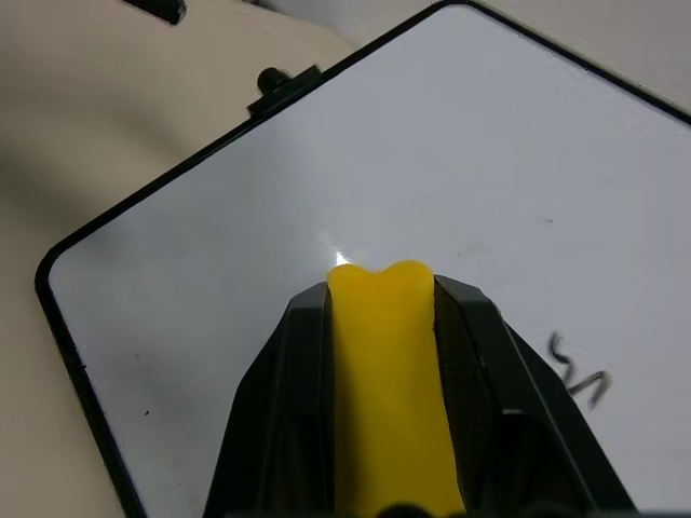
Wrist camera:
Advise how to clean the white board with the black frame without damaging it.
Wipe gently, avoid scratching it
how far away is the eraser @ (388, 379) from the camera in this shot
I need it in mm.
Approx. 89 mm
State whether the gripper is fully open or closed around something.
Closed around a yellow object
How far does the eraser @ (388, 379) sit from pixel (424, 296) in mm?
Approx. 21 mm
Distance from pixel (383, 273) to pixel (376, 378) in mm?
Approx. 25 mm
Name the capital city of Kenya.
Nairobi
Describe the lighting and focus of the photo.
The light is rather dim with a small bright glare on the board, and the image is slightly soft.
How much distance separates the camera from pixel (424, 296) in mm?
Approx. 97 mm
